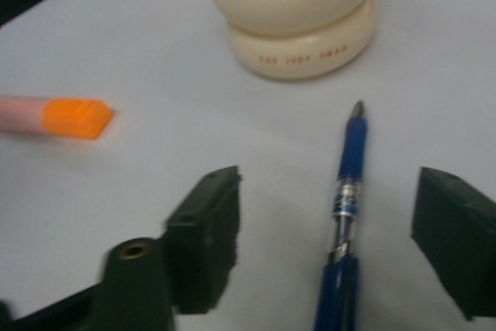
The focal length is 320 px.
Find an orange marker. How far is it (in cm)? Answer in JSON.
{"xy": [58, 116], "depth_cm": 20.3}
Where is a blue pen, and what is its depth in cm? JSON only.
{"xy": [333, 328], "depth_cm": 11.5}
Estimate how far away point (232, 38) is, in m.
0.20
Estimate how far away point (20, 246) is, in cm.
16.9
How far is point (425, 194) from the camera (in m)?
0.09
